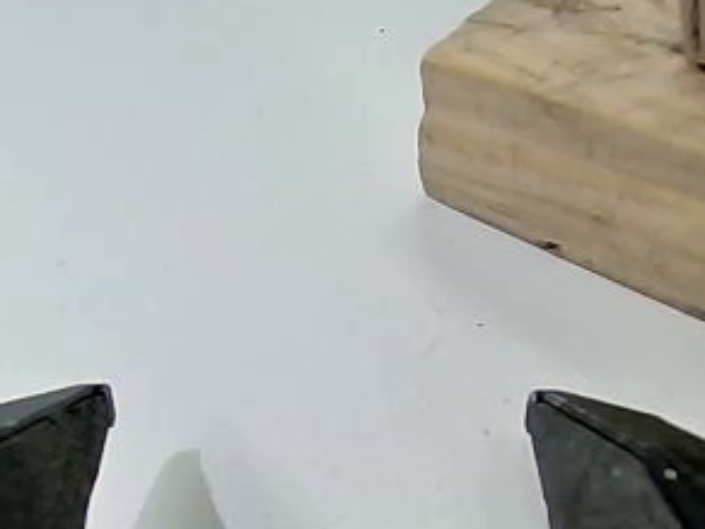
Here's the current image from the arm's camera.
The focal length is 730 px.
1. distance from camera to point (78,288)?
5.9 inches
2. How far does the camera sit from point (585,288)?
5.3 inches
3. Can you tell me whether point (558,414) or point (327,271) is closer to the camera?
point (558,414)
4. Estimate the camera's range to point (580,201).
5.0 inches
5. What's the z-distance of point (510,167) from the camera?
5.3 inches
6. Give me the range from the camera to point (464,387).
4.9 inches
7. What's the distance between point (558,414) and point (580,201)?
2.1 inches
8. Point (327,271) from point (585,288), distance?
1.9 inches
